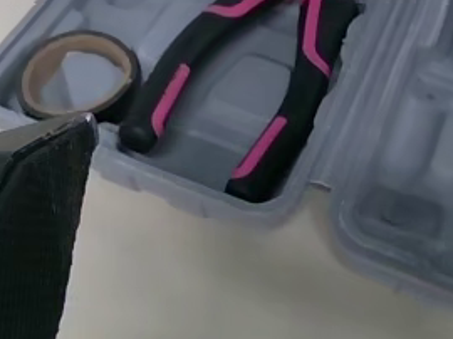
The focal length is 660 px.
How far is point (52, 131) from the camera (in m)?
0.087
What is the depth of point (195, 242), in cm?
21.0
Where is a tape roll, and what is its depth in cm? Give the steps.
Location: (47, 57)
Endpoints: (22, 71), (139, 79)
Apparent size = √((139 - 22)² + (79 - 71)²) = 117 px
Real size ≈ 4.2 cm
Depth = focal length · real size / apparent size = 660 · 4.2 / 117 = 23.7 cm
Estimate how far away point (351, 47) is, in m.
0.246
